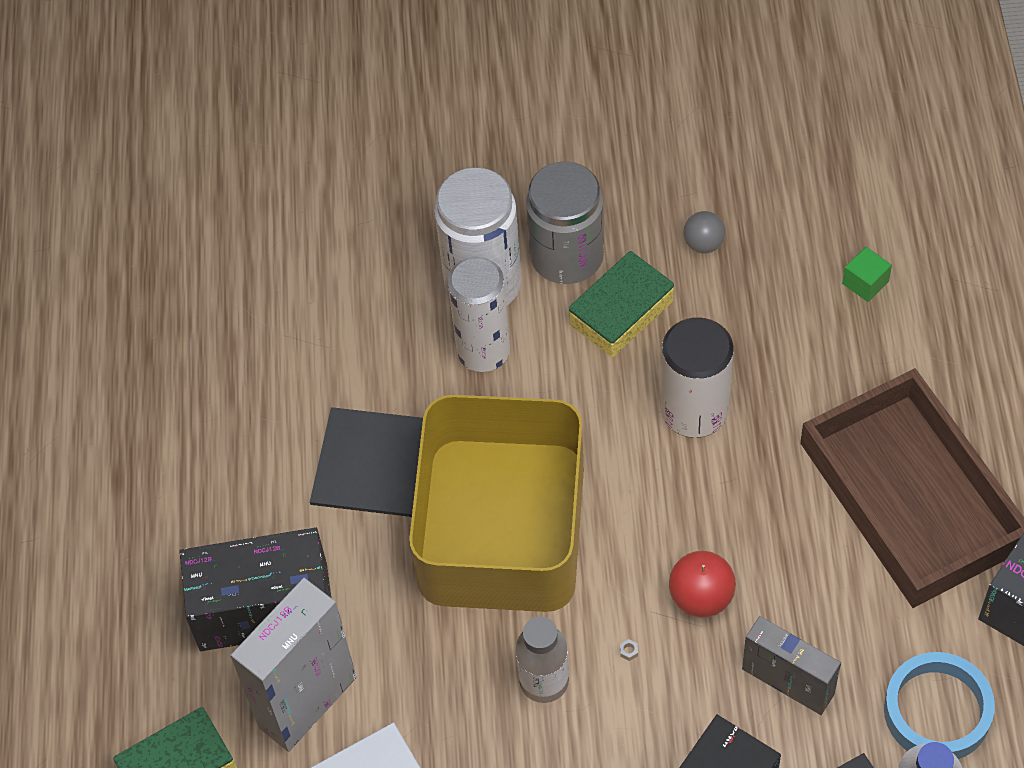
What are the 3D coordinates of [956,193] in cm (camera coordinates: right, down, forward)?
(45.6, -19.5, 227.4)

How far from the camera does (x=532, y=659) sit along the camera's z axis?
194.4cm

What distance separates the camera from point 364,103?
93.17 inches

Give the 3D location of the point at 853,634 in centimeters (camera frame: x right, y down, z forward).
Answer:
(31.3, 23.0, 203.4)

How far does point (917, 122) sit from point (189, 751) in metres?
0.994

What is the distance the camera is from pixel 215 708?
202.6 cm

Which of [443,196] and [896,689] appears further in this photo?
[443,196]

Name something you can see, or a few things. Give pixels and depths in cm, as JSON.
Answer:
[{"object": "block", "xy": [866, 274], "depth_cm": 219.0}, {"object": "can", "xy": [696, 377], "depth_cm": 204.1}]

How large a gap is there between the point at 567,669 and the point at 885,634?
297 mm

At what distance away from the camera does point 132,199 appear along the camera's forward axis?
231.7cm

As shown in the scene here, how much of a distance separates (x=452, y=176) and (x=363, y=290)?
0.186m

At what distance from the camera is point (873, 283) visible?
2.186 metres

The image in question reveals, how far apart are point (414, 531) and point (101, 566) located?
31.5 centimetres

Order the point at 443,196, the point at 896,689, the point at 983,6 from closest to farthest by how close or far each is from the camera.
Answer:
the point at 896,689
the point at 443,196
the point at 983,6

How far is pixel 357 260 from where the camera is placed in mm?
2266

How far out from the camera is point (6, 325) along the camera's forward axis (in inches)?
88.42

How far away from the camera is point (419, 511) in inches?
80.73

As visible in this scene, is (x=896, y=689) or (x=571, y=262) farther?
(x=571, y=262)
